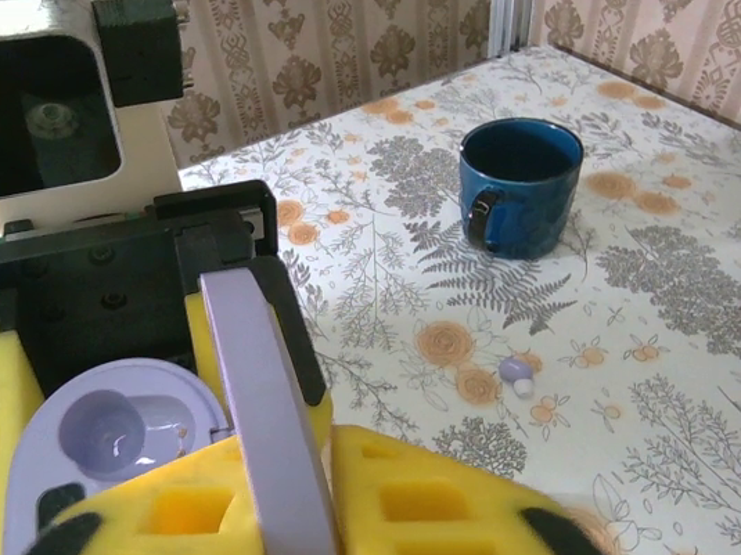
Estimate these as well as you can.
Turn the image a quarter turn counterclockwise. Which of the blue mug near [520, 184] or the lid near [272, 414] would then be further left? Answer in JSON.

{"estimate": "the blue mug"}

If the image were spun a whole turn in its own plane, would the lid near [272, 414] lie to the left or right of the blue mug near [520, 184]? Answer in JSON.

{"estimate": "left"}

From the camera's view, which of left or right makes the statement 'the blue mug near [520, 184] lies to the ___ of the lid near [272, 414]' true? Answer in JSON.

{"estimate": "right"}

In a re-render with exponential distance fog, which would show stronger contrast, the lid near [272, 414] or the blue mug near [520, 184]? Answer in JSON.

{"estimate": "the lid"}

